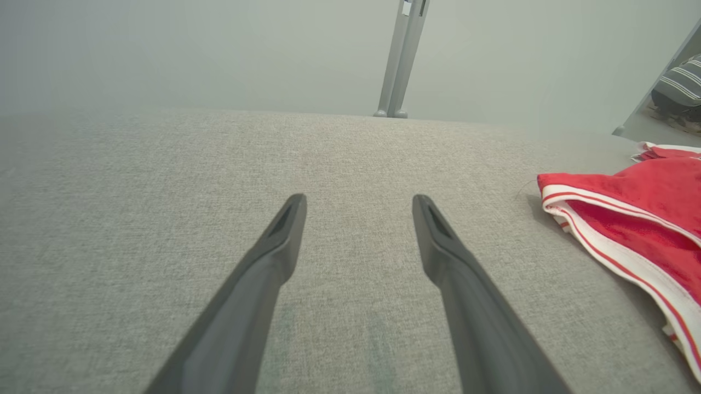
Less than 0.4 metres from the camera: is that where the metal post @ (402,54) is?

no

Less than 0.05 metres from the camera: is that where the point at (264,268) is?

no

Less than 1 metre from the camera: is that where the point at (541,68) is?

yes

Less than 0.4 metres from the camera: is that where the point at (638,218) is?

yes

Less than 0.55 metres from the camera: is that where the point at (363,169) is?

yes

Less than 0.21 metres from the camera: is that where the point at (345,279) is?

yes

